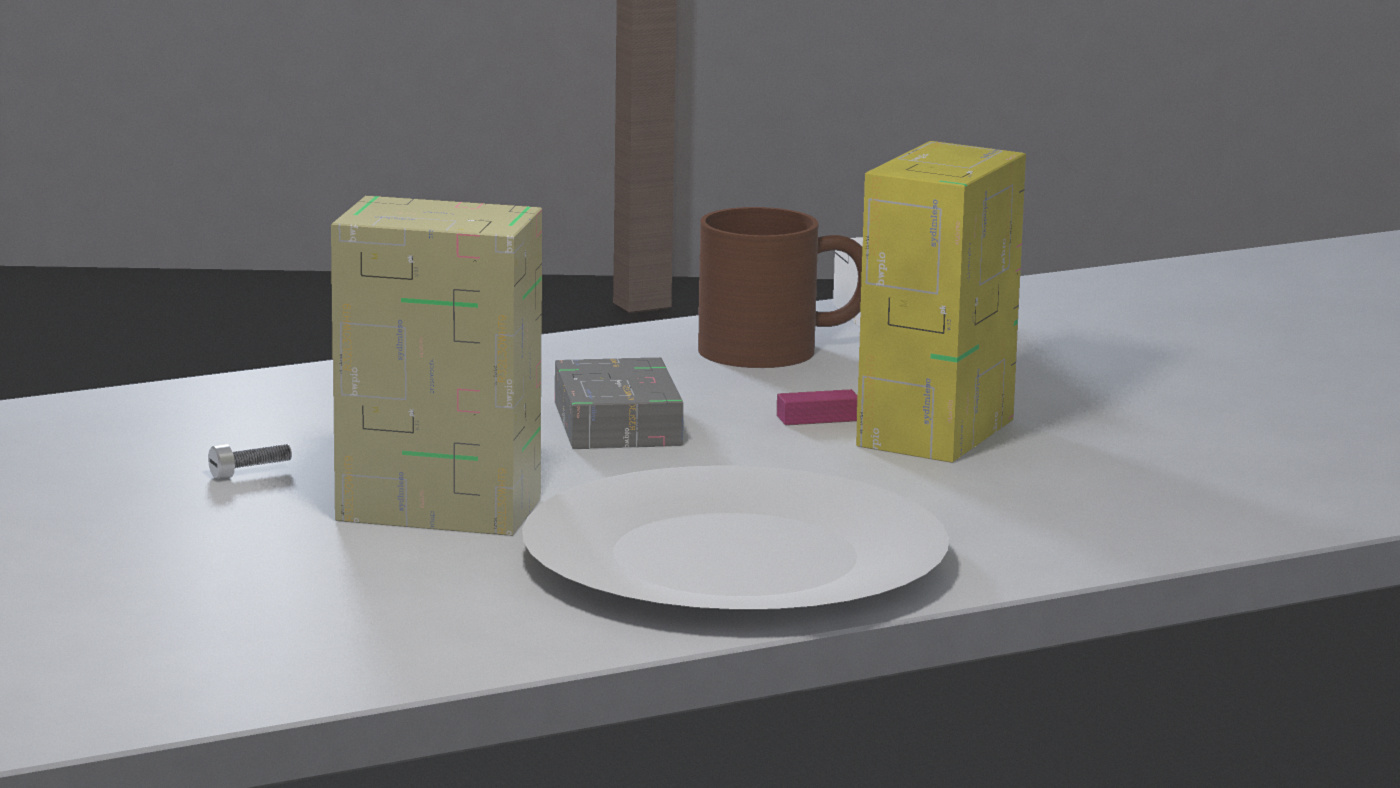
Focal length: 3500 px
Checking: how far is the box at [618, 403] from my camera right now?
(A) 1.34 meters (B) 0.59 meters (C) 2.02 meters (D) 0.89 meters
(C)
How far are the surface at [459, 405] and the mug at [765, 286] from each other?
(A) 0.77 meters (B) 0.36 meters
(B)
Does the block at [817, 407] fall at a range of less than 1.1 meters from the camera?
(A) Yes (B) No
(B)
